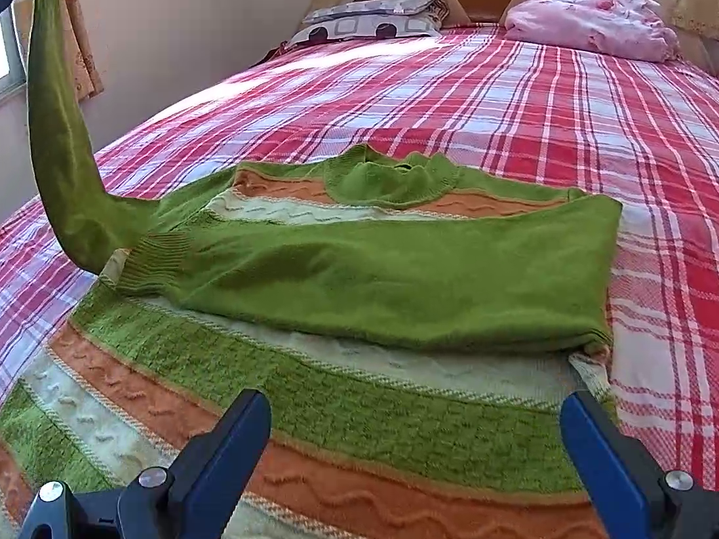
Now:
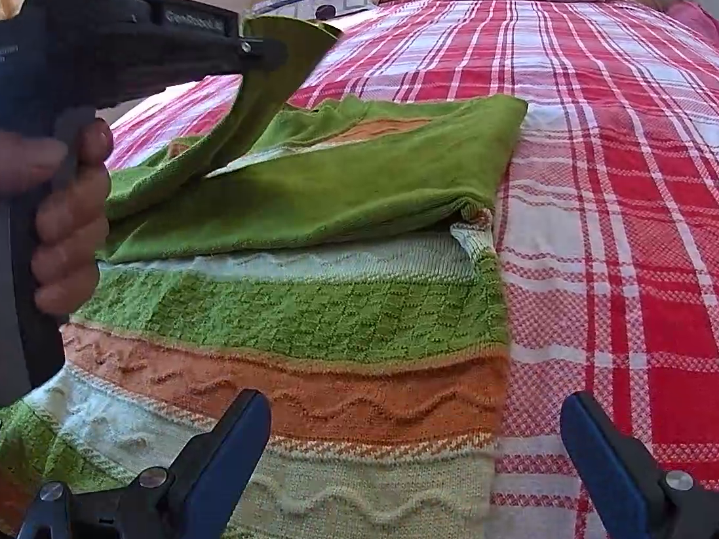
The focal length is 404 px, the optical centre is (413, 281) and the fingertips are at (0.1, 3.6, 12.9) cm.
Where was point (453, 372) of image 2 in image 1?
[581, 507]
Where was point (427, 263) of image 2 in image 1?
[548, 391]
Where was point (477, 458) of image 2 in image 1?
out of view
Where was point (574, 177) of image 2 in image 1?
[663, 298]
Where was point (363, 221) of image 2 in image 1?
[491, 338]
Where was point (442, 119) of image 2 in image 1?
[543, 210]
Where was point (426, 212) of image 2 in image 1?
[552, 340]
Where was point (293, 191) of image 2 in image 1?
[402, 275]
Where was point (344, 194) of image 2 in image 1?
[460, 294]
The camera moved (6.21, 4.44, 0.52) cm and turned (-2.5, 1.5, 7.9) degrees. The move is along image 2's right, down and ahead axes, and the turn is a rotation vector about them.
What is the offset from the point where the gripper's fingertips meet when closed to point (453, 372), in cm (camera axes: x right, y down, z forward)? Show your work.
In image 1: (581, 507)
Lens distortion: too large to triangulate
Depth by eye ≈ 13.6 cm
Right of the camera = (x - centre x) * depth / focal length = (453 - 413) * 13.6 / 404 = 1.3 cm
Down from the camera = (y - centre y) * depth / focal length = (372 - 281) * 13.6 / 404 = 3.1 cm
Offset = (right, down, depth) - fingertips = (1.3, 3.1, 13.6) - (0.1, 3.6, 12.9) = (1.2, -0.5, 0.7) cm
Between the fingers? maybe
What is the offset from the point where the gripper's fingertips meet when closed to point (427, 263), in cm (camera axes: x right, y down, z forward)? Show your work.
In image 1: (548, 391)
Lens distortion: too large to triangulate
Depth by eye ≈ 18.3 cm
Right of the camera = (x - centre x) * depth / focal length = (427 - 413) * 18.3 / 404 = 0.6 cm
Down from the camera = (y - centre y) * depth / focal length = (263 - 281) * 18.3 / 404 = -0.8 cm
Offset = (right, down, depth) - fingertips = (0.6, -0.8, 18.3) - (0.1, 3.6, 12.9) = (0.5, -4.4, 5.4) cm
Between the fingers? no
